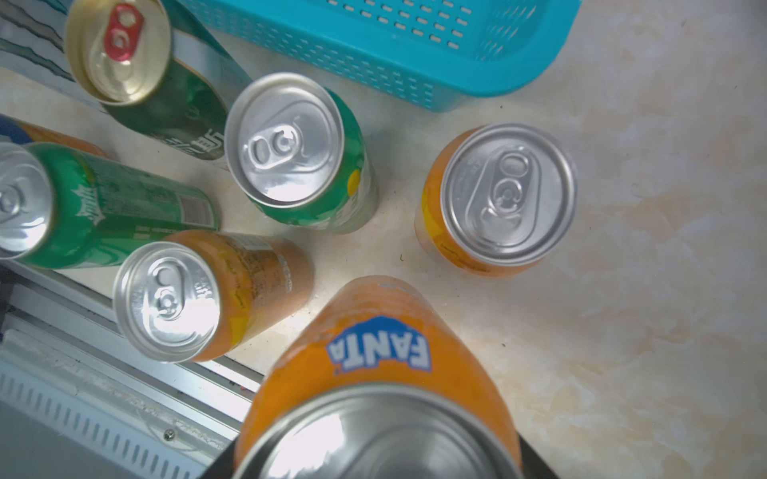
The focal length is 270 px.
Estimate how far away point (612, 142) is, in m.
0.205
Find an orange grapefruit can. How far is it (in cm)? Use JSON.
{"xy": [203, 286], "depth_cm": 12.6}
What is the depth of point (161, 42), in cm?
12.4
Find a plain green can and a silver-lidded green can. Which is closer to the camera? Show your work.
Plain green can: at (84, 208), depth ≈ 14.0 cm
Silver-lidded green can: at (294, 145), depth ≈ 11.8 cm
Comparison: 11.8 < 14.0
Closer: silver-lidded green can
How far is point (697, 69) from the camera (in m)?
0.197
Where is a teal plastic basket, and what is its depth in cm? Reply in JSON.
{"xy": [435, 52], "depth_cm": 11.9}
